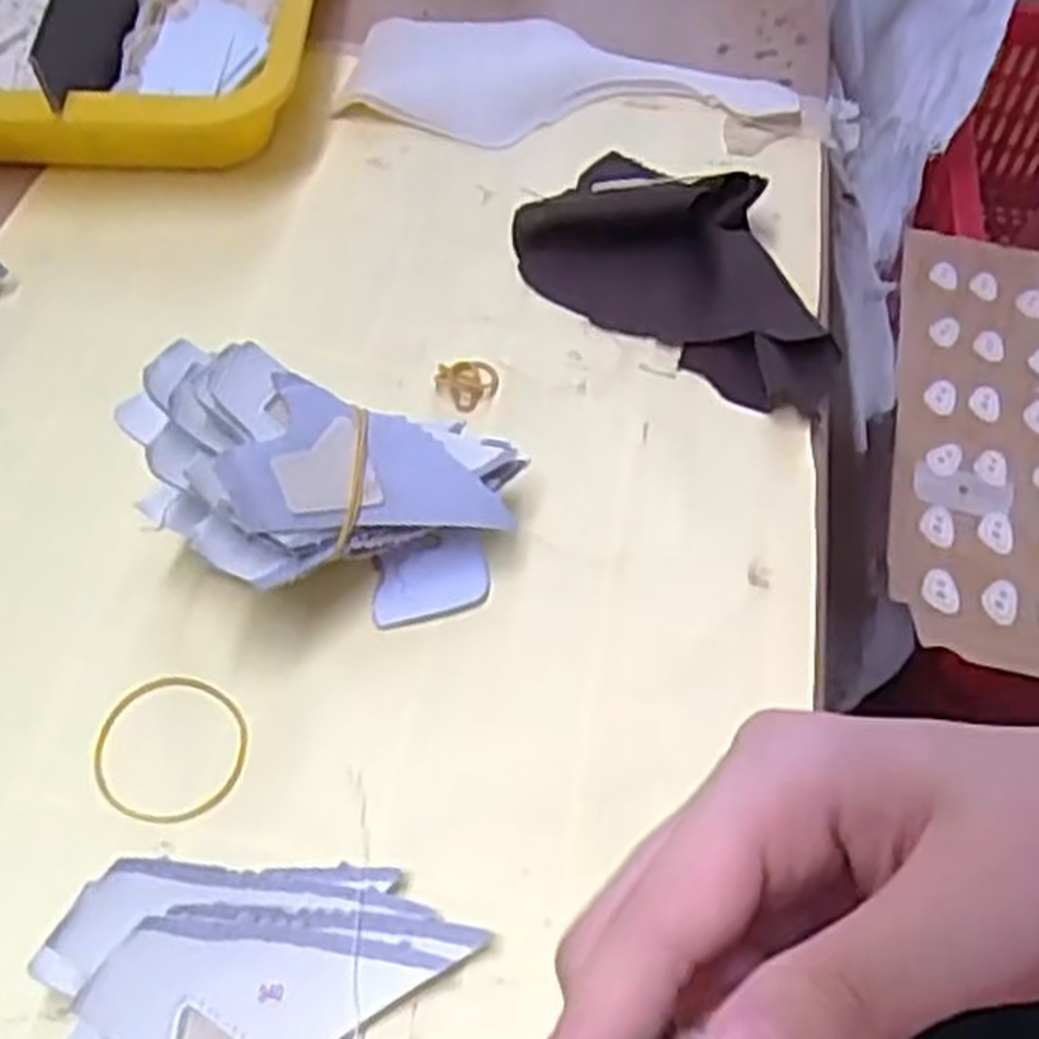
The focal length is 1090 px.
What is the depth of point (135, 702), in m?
0.291
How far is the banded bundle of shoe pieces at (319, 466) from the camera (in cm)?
31.2
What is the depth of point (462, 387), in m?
0.373
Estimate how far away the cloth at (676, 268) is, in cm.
40.4
